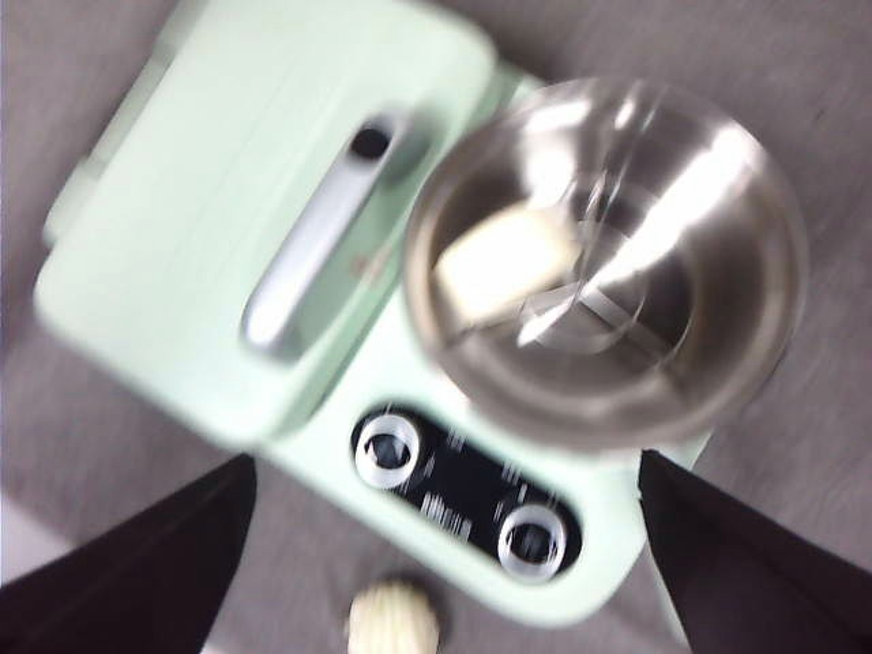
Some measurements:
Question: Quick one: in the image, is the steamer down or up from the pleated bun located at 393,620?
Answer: up

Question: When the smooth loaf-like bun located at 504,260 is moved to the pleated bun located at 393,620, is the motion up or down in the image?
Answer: down

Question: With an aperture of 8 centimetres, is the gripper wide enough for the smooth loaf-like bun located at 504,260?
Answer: yes

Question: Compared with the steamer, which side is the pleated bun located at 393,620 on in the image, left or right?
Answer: left

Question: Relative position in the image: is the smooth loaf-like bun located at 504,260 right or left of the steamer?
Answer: left

